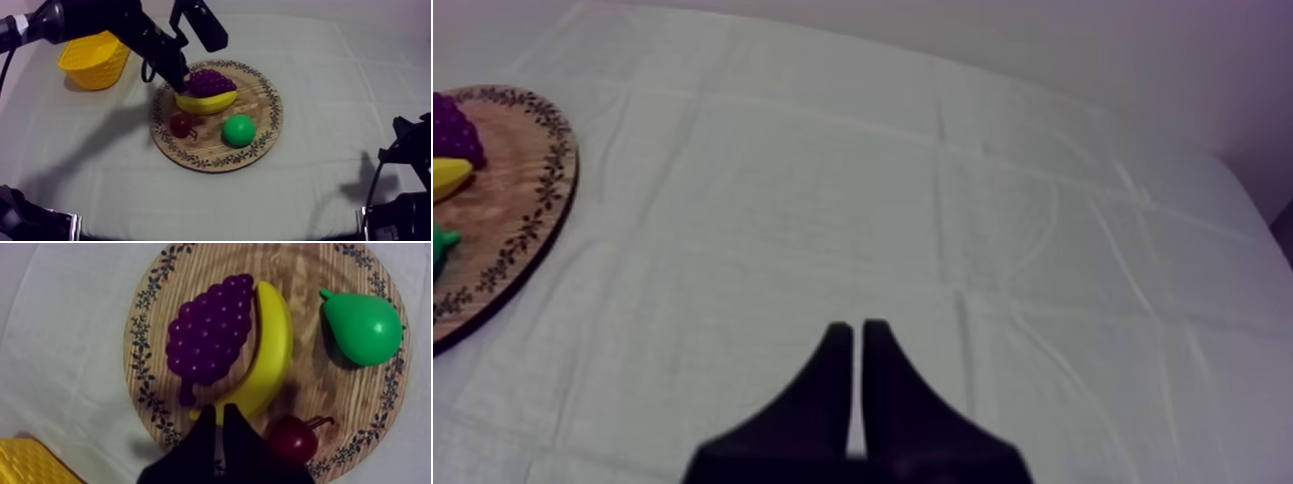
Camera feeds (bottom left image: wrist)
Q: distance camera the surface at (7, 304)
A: 31.9 centimetres
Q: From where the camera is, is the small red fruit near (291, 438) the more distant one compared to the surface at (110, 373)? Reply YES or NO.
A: NO
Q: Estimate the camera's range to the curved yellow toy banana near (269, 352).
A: 22.5 centimetres
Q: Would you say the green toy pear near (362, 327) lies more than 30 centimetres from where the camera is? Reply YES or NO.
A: NO
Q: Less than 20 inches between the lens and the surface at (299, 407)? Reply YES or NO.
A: YES
